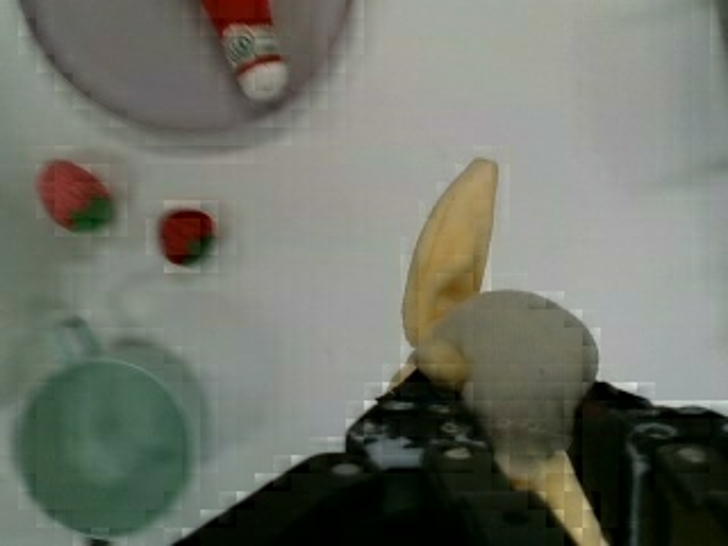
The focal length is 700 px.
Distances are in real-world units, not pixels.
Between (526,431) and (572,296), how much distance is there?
422mm

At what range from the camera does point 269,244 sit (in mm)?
559

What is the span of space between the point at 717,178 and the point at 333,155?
29.8 centimetres

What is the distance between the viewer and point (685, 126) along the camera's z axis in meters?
0.543

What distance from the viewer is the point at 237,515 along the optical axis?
95mm

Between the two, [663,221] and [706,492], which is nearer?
[706,492]

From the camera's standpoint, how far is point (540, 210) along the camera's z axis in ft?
1.806

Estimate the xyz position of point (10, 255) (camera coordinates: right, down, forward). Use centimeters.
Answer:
(-28.0, -1.4, 55.9)

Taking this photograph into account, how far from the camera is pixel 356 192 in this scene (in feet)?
1.825

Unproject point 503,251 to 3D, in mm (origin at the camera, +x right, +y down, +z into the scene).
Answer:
(110, -17, 551)

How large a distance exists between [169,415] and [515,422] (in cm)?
44.8

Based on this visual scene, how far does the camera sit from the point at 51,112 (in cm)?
55.6

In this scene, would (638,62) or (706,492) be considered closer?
(706,492)

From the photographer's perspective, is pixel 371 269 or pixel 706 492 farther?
pixel 371 269

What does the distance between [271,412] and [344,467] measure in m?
0.459

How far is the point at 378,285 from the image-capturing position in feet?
1.818

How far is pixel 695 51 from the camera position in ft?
1.774

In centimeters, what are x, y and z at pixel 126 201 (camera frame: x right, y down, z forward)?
(-18.9, -5.7, 55.8)

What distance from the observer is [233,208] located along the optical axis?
55.9 centimetres

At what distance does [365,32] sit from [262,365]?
0.896ft
